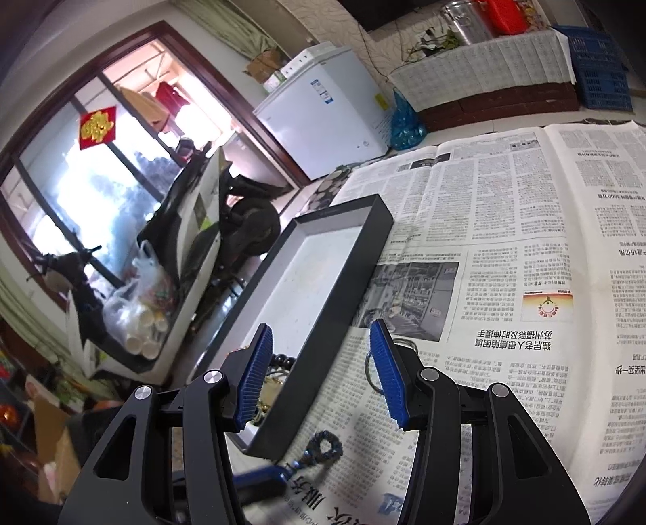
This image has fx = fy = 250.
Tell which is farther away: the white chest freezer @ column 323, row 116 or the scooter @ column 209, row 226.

The white chest freezer is further.

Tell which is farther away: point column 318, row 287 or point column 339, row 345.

Point column 318, row 287 is further.

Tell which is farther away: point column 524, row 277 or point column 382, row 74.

Point column 382, row 74 is further.

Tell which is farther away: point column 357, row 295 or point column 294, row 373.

Point column 357, row 295 is further.

